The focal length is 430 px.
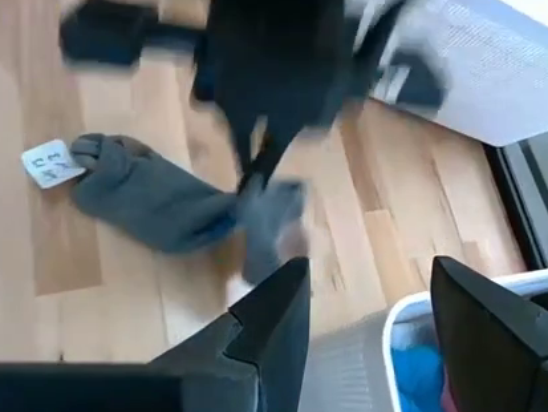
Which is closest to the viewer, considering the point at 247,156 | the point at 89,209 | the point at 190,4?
the point at 247,156

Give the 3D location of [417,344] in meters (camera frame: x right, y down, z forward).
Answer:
(0.109, 0.105, 0.317)

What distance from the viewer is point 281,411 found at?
0.282 feet

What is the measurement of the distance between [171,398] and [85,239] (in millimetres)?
366

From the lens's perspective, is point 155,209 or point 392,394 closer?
point 392,394

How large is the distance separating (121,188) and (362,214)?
0.248m

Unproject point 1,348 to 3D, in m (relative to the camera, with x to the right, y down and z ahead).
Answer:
(-0.195, 0.103, 0.335)

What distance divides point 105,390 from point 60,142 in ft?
1.318

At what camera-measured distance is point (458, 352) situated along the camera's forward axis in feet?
0.293

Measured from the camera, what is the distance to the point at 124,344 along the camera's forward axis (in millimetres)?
360

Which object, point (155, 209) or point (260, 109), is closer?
point (260, 109)

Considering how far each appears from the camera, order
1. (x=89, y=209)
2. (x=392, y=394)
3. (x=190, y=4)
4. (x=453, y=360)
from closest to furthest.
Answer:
(x=453, y=360)
(x=392, y=394)
(x=89, y=209)
(x=190, y=4)

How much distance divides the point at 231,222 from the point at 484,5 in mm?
289

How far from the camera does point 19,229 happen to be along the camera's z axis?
36.4 centimetres

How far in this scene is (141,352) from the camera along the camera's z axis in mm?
363

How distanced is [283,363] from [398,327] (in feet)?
0.854

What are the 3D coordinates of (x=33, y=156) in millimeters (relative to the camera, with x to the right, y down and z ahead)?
(-199, -42, 385)

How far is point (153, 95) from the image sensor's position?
1.443 ft

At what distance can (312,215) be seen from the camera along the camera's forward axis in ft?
1.490

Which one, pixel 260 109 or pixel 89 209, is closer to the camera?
pixel 260 109

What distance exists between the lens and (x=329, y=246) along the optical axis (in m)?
0.450

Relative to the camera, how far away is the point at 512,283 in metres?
0.243

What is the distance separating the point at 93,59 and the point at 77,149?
21.2cm
